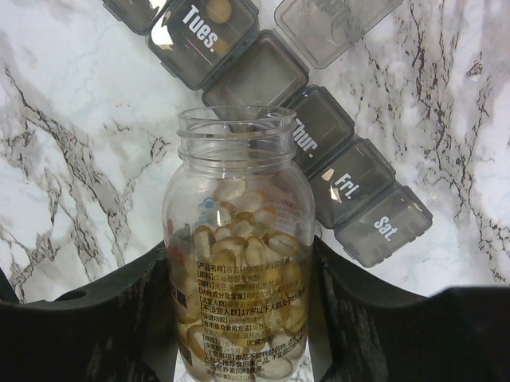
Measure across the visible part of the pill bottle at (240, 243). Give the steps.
Actual span: about 4.7 cm
Edge pixels: (165, 243), (311, 243)
Apparent span = 311 - 165 = 146 px
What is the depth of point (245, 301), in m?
0.090
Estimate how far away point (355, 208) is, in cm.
14.0
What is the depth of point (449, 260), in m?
0.173
